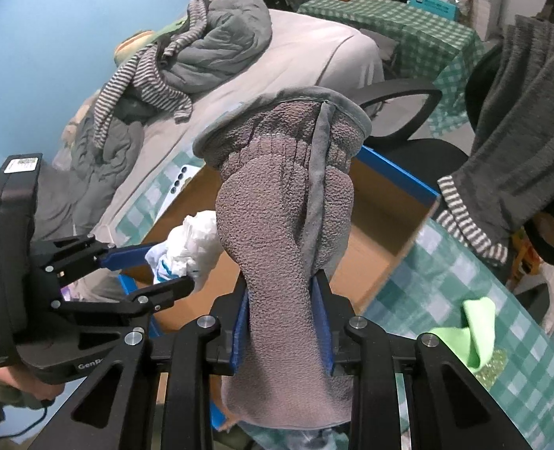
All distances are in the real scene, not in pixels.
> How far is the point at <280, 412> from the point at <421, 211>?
213 mm.
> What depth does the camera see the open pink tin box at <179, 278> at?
Not found.
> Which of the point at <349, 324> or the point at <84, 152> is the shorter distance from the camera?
The point at <349, 324>.
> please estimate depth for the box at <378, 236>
289 mm.
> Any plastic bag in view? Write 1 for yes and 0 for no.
1
